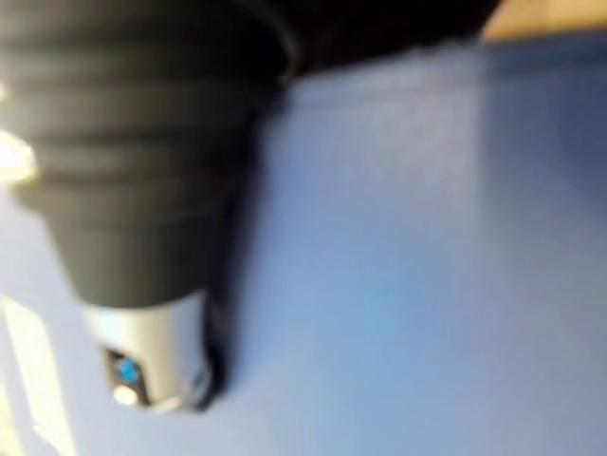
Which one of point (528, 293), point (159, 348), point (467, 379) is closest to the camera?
point (528, 293)

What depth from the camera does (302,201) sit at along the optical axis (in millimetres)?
163

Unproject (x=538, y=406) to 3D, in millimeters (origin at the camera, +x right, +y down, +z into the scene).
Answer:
(116, 80, 135)

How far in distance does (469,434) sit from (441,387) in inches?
1.16

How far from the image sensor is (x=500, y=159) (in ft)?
0.392

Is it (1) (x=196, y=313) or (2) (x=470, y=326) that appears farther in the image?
(1) (x=196, y=313)

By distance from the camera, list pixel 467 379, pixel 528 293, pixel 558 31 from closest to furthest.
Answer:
pixel 558 31 → pixel 528 293 → pixel 467 379

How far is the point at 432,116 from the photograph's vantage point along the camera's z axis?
126 mm

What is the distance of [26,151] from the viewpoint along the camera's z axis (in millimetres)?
149

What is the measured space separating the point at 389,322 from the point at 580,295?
0.082m

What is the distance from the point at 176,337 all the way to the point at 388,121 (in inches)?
7.11

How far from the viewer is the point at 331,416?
19.0 cm

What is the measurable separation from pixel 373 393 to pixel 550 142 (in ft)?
0.507

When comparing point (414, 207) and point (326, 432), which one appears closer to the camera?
point (414, 207)

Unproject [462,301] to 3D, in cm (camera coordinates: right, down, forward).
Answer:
(8.1, 3.1, 13.9)

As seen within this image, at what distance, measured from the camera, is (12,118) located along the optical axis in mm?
133

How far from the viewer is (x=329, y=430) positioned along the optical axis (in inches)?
7.63

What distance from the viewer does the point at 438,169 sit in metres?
0.130

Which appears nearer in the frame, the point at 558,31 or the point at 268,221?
the point at 558,31

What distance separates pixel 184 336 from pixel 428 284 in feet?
0.511

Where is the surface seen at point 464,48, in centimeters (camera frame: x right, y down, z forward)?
(6.8, -7.7, 11.6)

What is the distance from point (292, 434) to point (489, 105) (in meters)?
0.233

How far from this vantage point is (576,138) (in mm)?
108
